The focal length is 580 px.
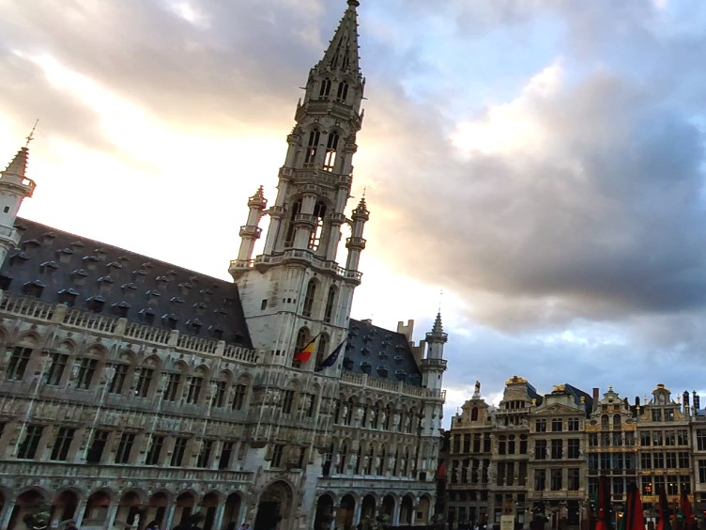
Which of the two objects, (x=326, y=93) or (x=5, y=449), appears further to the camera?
(x=326, y=93)

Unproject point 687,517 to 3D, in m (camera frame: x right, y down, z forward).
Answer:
(15.17, 11.42, 26.31)

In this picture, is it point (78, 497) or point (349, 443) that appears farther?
point (349, 443)

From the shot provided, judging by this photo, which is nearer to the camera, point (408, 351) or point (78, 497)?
point (78, 497)

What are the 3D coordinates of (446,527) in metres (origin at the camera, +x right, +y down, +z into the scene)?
(10.49, 29.44, 65.32)

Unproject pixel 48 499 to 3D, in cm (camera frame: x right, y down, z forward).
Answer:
(-1972, 1516, 3786)

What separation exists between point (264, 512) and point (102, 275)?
23799 millimetres

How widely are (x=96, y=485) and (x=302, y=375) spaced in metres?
18.8

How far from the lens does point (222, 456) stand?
48484 mm

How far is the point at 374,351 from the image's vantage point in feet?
219

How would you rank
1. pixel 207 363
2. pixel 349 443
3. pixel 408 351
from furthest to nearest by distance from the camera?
1. pixel 408 351
2. pixel 349 443
3. pixel 207 363

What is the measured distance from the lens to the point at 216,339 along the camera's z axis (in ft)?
166

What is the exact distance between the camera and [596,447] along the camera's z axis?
217ft

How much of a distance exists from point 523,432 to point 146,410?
47.3 metres

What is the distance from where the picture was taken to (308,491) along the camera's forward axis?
5134 cm

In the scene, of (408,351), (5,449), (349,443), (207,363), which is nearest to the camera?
(5,449)

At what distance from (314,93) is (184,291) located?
27.3 metres

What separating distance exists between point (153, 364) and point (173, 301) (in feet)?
23.0

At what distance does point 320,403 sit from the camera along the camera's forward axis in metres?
53.4

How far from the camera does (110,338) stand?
42952 millimetres

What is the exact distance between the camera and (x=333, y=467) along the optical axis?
184 ft

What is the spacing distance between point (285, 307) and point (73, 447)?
806 inches

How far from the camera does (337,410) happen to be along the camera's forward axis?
5786cm
